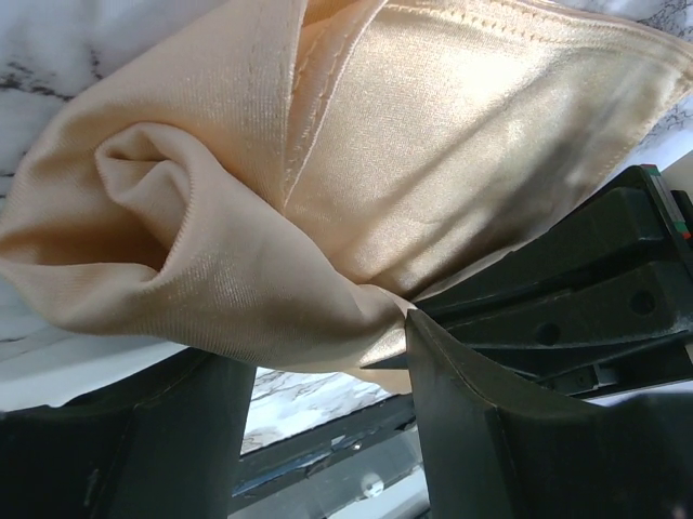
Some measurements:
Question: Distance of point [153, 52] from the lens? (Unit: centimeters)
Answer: 7.0cm

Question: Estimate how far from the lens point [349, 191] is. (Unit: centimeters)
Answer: 12.1cm

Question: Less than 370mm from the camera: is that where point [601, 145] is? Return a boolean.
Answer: true

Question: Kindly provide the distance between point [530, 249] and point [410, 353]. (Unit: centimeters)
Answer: 6.5cm

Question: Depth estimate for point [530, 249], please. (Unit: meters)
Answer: 0.163m

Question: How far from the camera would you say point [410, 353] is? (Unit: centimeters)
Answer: 13.8cm

